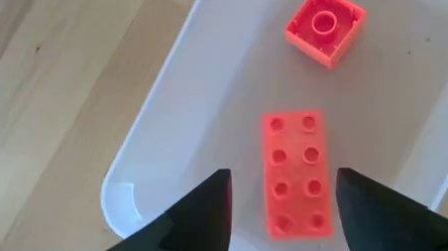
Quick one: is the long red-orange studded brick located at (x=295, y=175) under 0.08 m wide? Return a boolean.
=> true
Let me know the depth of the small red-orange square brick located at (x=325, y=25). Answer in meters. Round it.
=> 0.18 m
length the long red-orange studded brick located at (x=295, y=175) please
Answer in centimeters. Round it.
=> 6 cm
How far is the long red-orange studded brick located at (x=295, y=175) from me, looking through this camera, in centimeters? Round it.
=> 17 cm
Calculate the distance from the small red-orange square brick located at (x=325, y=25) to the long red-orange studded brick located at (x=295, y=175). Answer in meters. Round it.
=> 0.09 m
